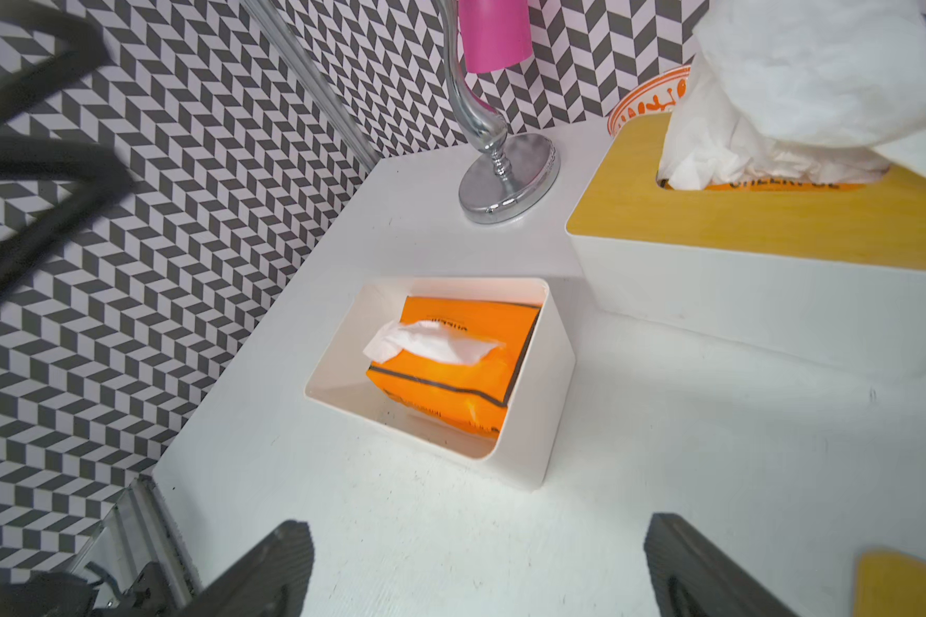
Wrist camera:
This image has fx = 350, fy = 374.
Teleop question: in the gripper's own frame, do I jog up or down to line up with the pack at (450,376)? down
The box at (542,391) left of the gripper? nope
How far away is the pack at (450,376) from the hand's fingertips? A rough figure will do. 17 centimetres
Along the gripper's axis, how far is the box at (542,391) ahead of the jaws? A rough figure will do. 15 centimetres
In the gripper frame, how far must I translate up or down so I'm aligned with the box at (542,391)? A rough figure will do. 7 centimetres down
